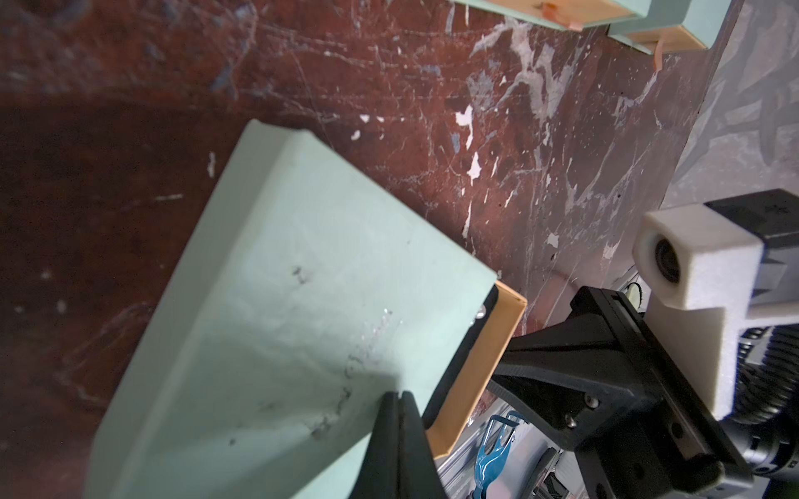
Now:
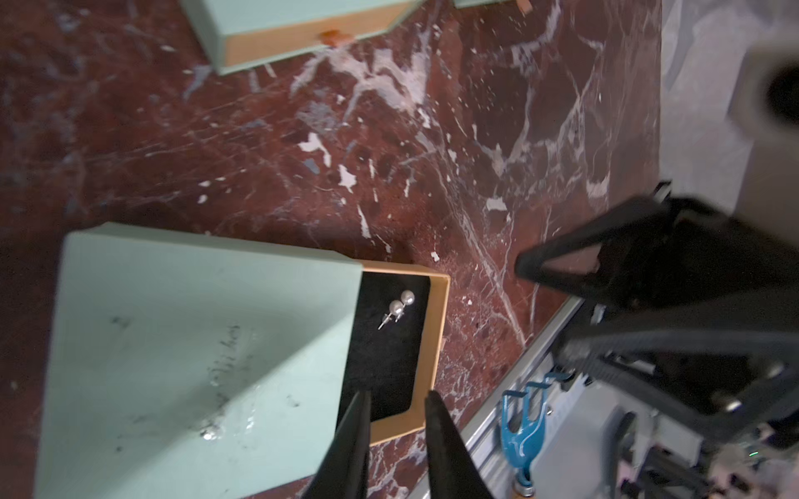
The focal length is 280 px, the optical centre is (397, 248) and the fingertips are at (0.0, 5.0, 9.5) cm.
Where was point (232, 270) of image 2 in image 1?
[417, 244]
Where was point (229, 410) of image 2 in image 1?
[346, 409]
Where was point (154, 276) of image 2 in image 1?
[354, 227]
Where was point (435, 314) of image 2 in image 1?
[497, 336]
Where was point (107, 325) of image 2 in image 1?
[287, 275]
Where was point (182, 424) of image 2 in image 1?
[302, 419]
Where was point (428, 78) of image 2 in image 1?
[563, 95]
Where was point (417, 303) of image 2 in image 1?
[483, 319]
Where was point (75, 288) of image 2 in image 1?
[280, 213]
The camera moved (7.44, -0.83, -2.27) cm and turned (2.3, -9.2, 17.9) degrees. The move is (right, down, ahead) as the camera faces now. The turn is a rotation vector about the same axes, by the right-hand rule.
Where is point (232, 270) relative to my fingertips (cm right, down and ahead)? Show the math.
Match in image 1: (417, 244)
Lens distortion: small
Without the rotation = (417, 244) rotated by (-2.3, 9.2, -17.9) degrees = (462, 242)
Shift in x = 462 - 232 = 230 px
Pixels from centre = 462 - 397 = 65 px
Depth = (focal length * move right - pixels from centre * move ahead) / shift = (280 * 7.44 - 65 * (-2.27)) / 230 = (2083.2 - (-147.55)) / 230 = 2230.75 / 230 = 9.7 cm
Right of the camera = (x - centre x) * depth / focal length = (232 - 397) * 9.7 / 280 = -5.7 cm
Down from the camera = (y - centre y) * depth / focal length = (270 - 248) * 9.7 / 280 = 0.8 cm
Offset = (right, down, depth) - fingertips = (-5.7, 0.8, 9.7) - (0.0, 5.0, 9.5) = (-5.7, -4.2, 0.2) cm
Would closing now pinch that exact spot? no
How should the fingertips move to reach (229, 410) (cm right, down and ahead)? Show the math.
Match in image 1: (346, 409)
Lens distortion: small
Without the rotation = (346, 409) rotated by (-2.3, 9.2, -17.9) degrees = (445, 425)
Shift in x = 445 - 229 = 216 px
Pixels from centre = 445 - 397 = 48 px
Depth = (focal length * move right - pixels from centre * move ahead) / shift = (280 * 7.44 - 48 * (-2.27)) / 216 = (2083.2 - (-108.96)) / 216 = 2192.16 / 216 = 10.1 cm
Right of the camera ≈ -6.1 cm
Down from the camera ≈ 5.5 cm
Offset = (right, down, depth) - fingertips = (-6.1, 5.5, 10.1) - (0.0, 5.0, 9.5) = (-6.1, 0.5, 0.6) cm
Would closing now pinch that exact spot? no
